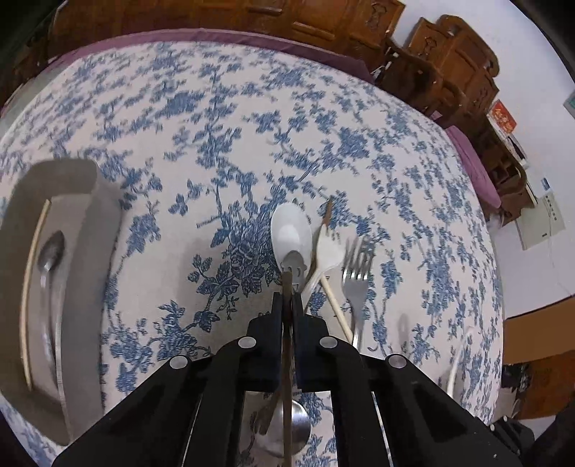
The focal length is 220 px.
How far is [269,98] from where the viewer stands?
255mm

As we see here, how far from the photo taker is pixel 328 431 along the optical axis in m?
0.13

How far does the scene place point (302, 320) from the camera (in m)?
0.10

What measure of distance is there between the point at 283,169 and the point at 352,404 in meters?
0.20

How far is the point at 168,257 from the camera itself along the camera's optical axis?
0.15 meters

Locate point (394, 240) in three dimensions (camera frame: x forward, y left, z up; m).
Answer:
(0.221, -0.116, 0.004)

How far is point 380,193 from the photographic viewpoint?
0.795 ft

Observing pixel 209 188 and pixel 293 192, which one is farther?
pixel 293 192

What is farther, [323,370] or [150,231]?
[150,231]

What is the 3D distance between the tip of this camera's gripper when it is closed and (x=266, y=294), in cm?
3.6

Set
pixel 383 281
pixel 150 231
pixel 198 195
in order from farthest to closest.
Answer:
pixel 383 281 → pixel 198 195 → pixel 150 231

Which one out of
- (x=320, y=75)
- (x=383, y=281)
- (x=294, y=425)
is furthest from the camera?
(x=320, y=75)

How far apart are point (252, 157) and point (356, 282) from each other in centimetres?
15.7

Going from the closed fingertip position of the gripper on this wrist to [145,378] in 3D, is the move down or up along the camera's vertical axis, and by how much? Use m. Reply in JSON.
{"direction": "down", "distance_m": 0.061}

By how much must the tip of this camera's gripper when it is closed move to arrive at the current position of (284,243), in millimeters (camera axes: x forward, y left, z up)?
(41, 2, 36)

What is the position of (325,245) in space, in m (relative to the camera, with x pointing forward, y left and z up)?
(0.168, -0.029, -0.001)

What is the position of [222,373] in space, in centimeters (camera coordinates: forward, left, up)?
(6.2, 2.1, -4.2)

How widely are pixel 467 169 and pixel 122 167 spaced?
1.00m

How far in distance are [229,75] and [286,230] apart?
278 millimetres

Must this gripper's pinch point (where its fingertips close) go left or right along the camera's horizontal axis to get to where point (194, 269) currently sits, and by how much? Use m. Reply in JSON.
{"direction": "left", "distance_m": 0.069}

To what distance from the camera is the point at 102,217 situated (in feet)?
0.45

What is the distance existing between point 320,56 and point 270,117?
752 millimetres

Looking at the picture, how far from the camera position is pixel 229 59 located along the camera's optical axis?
0.28 m

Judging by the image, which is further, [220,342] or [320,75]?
[320,75]

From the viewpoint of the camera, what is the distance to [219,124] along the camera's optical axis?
213 mm

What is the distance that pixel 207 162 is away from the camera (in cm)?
19.0

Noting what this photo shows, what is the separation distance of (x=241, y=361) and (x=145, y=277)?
0.12m
